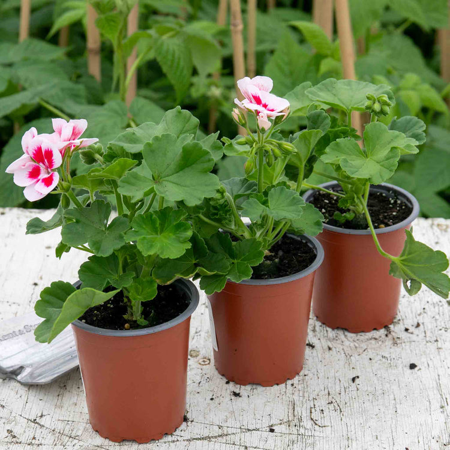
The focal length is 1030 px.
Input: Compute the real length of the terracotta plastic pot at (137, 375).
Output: roughly 14.2 centimetres
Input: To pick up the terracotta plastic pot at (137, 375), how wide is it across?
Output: roughly 9.7 centimetres
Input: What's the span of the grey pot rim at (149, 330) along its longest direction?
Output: roughly 10.1 centimetres
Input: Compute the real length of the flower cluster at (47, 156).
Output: roughly 6.7 centimetres
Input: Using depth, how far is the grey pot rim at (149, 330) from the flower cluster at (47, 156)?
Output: roughly 15.9 centimetres
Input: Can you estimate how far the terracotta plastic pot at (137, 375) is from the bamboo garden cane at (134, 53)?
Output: roughly 73.1 centimetres
